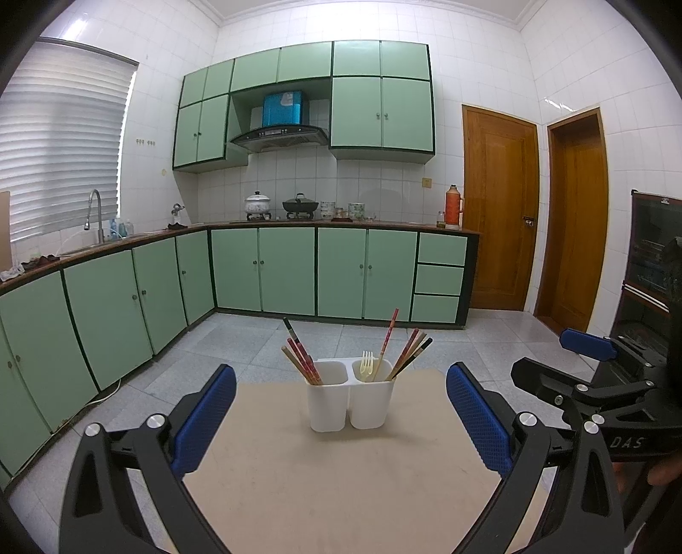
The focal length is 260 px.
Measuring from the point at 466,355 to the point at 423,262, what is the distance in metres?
0.721

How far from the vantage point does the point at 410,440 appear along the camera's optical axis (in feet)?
1.338

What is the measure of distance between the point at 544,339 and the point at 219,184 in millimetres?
3410

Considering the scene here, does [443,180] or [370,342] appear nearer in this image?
[370,342]

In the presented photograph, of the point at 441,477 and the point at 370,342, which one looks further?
the point at 370,342

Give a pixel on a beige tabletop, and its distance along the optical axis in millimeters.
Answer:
(341, 477), 333 millimeters

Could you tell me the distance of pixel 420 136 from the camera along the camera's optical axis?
1613 millimetres

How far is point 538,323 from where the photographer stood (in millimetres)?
2007

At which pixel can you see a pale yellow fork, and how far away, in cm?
(366,365), 46.2 cm

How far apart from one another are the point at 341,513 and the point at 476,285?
2.473m

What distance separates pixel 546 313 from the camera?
210.8cm

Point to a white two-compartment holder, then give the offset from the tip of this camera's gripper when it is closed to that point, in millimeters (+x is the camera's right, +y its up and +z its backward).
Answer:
(349, 399), offset (16, -150, -286)

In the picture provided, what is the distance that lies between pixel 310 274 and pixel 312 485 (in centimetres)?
170.3

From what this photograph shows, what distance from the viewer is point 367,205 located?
7.365 ft

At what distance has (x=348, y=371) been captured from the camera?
42.9 centimetres

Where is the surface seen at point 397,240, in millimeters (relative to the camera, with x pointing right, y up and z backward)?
(402, 347, -1789)

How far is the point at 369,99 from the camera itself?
1.566 m

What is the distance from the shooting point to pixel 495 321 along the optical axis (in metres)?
2.087

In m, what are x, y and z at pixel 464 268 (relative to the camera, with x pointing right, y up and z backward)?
(0.916, 0.160, -1.775)

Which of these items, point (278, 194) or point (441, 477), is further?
point (278, 194)
